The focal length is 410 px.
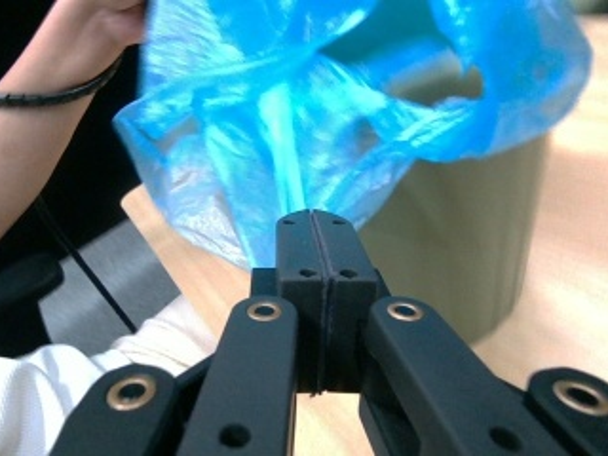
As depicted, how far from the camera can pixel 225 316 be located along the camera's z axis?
1.182ft

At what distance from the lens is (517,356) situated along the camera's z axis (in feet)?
0.865

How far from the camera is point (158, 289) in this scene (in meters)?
1.372

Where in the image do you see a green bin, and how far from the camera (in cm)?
[466,247], 21.7 cm

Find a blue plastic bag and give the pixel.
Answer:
(342, 105)

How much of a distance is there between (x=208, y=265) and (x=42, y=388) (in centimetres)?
18.1

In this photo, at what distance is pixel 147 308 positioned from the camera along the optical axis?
1320 millimetres

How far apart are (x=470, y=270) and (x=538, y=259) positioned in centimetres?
11.4

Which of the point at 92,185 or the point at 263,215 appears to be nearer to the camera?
the point at 263,215

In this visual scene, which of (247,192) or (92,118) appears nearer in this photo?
(247,192)

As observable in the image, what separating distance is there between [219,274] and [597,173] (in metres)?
0.336

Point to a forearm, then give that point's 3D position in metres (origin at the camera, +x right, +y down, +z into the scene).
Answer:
(18,133), at (-0.240, -0.079, 0.325)

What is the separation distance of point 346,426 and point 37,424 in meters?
0.210

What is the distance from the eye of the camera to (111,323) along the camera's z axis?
1.323 metres

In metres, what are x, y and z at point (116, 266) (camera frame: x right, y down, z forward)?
(-0.722, 0.150, 1.535)

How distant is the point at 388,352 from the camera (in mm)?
67

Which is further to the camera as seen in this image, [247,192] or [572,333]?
[572,333]

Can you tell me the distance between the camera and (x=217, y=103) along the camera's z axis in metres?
0.165

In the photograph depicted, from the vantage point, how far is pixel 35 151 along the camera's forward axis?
340 millimetres

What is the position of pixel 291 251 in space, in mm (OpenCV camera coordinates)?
(-3, 5, 91)
